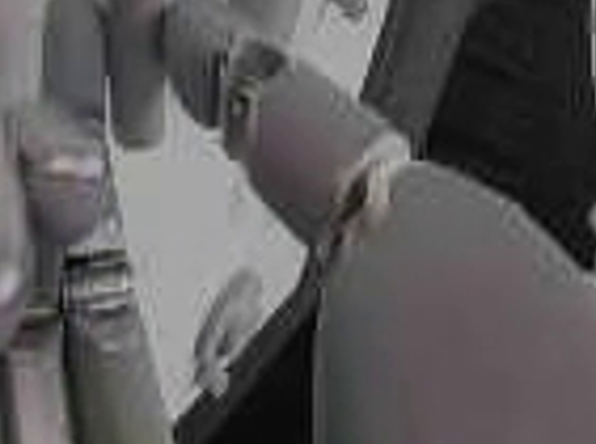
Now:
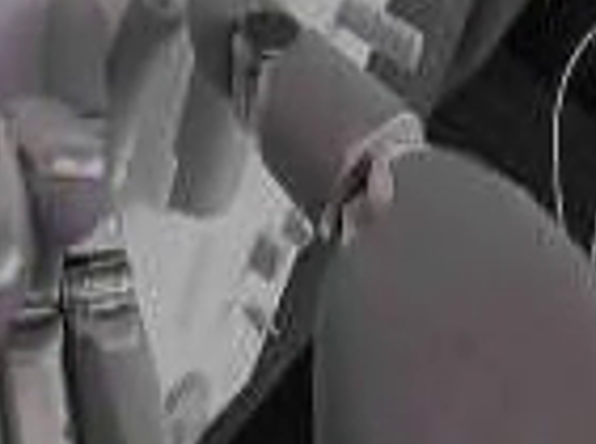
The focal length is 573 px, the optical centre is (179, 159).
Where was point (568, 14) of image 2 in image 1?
out of view
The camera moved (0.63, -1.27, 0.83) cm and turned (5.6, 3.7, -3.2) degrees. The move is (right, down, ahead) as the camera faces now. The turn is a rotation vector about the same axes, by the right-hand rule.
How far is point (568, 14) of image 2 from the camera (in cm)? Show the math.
Match in image 1: out of view, so can't triangulate
Estimated depth ~ 216.2 cm
